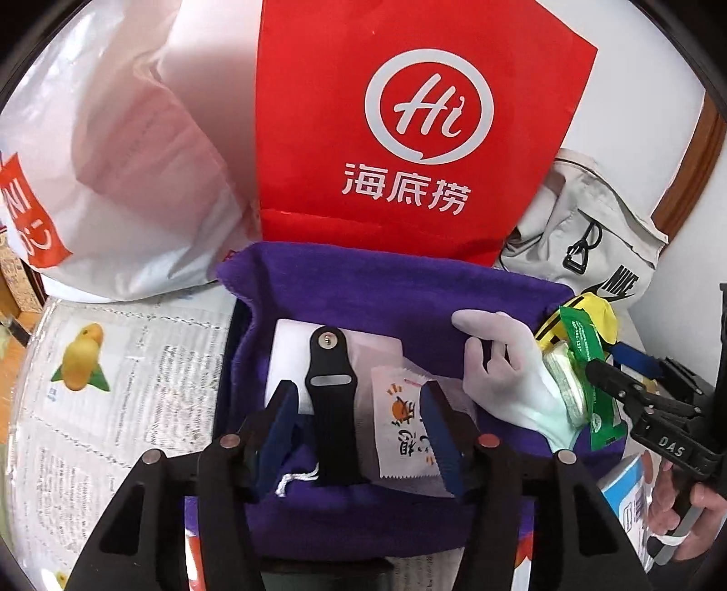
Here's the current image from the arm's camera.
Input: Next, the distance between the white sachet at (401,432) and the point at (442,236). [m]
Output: I get 0.162 m.
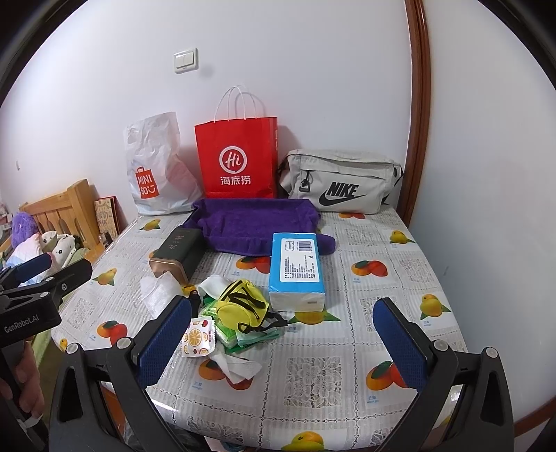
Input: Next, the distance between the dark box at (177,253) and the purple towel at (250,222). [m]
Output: I get 0.246 m.
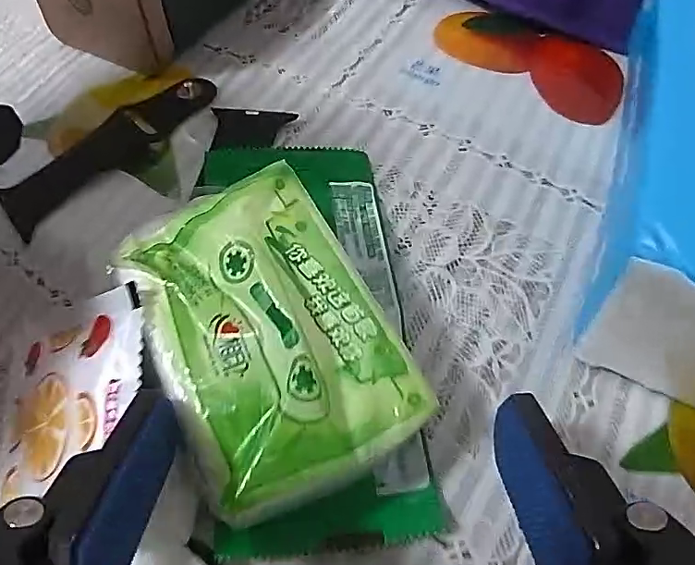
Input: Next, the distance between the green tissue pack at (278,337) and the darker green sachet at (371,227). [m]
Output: I get 0.063 m.
